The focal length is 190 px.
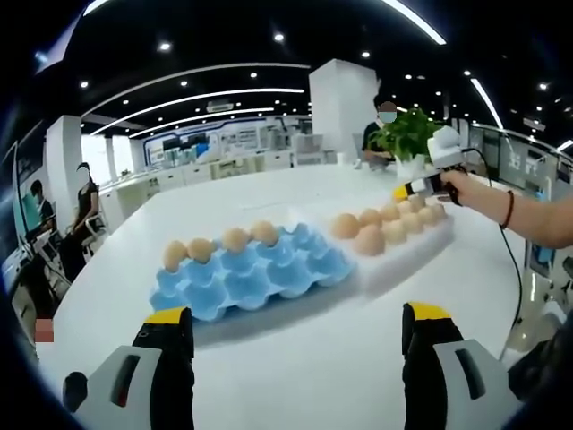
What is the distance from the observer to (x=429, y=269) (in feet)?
0.74

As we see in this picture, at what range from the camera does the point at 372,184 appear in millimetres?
697

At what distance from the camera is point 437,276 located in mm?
207

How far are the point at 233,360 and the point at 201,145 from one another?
148.64 inches

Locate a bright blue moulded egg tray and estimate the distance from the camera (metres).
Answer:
[256, 272], 0.206 metres

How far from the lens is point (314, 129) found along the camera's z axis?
392.4 cm

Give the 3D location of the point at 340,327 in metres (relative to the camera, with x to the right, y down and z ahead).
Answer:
(0.048, 0.109, 0.167)

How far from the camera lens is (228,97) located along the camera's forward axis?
4.91 m

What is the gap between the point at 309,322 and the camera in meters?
0.18

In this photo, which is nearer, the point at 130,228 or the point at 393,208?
the point at 393,208

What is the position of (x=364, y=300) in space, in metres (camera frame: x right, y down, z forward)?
(0.083, 0.095, 0.197)

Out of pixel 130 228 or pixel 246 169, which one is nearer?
pixel 130 228

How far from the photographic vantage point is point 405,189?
1.148 feet

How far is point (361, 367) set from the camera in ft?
0.40

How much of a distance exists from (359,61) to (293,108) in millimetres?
3330

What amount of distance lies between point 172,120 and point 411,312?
7.17 meters

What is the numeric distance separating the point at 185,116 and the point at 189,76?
8.300ft

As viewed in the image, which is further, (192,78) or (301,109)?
(301,109)
